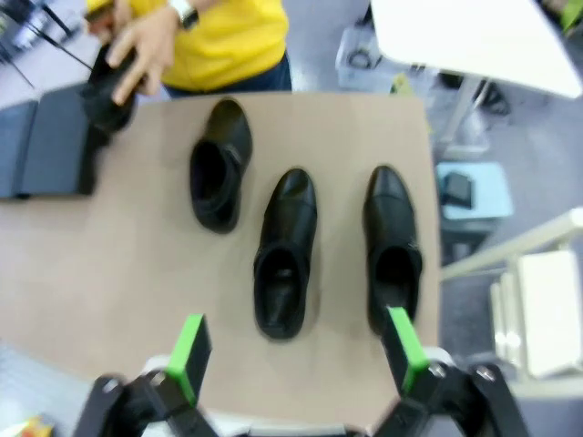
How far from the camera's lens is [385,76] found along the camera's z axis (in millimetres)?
1618

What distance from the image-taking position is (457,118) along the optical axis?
3.101 ft

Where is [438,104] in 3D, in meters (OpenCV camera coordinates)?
(0.761, -0.626, 1.510)

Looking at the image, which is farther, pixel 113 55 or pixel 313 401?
pixel 313 401

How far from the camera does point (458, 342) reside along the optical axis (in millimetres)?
1247

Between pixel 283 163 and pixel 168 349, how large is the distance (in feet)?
1.239

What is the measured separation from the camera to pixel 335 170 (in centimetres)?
56.9

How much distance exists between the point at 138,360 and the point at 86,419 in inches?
19.53

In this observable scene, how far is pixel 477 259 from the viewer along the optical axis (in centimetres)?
85.7

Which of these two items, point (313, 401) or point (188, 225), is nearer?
point (313, 401)

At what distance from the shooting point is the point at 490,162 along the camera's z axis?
148.1 centimetres

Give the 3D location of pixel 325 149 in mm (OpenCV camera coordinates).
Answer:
(63, -137, 586)

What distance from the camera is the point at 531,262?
0.679 metres

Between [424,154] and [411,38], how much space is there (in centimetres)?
34.0

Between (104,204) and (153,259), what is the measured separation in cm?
17.8

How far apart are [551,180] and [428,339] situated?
160.8cm

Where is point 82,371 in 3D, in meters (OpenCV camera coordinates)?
(-0.391, 0.275, 0.492)

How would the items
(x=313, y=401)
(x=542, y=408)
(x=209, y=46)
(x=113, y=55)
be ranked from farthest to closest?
(x=542, y=408) → (x=209, y=46) → (x=313, y=401) → (x=113, y=55)

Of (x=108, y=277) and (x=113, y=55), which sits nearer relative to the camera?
(x=113, y=55)

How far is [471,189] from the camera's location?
0.954 metres

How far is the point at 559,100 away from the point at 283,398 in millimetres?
2396

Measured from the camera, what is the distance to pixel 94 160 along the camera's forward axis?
24.45 inches

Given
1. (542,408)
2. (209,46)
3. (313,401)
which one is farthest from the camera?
(542,408)
